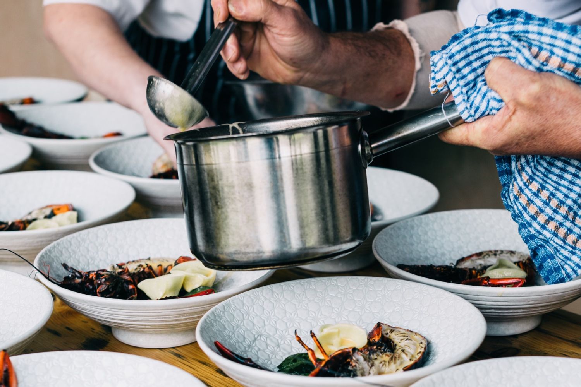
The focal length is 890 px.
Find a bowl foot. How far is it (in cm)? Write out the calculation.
Position in the image: (154, 338)
Opposite edges: (112, 334), (195, 339)
Size in pixels = √((195 − 112)² + (339 − 334)²) = 83 px
Actual size ≈ 8.1 cm
Depth = focal length × actual size / size in pixels = 890 × 8.1 / 83 = 86.9 cm
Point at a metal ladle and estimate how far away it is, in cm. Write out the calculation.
Position in the image: (182, 97)
Opposite edges: (162, 120), (233, 18)
Size in pixels = √((233 − 162)² + (120 − 18)²) = 124 px
Actual size ≈ 11.4 cm
Depth = focal length × actual size / size in pixels = 890 × 11.4 / 124 = 81.8 cm
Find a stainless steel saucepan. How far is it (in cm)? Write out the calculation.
Position in the image: (286, 185)
Opposite edges: (186, 218), (461, 120)
Size in pixels = √((461 − 186)² + (218 − 120)²) = 292 px
Actual size ≈ 24.0 cm
Depth = focal length × actual size / size in pixels = 890 × 24.0 / 292 = 73.2 cm
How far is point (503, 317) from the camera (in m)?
0.854
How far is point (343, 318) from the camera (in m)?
0.882
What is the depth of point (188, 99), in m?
0.804
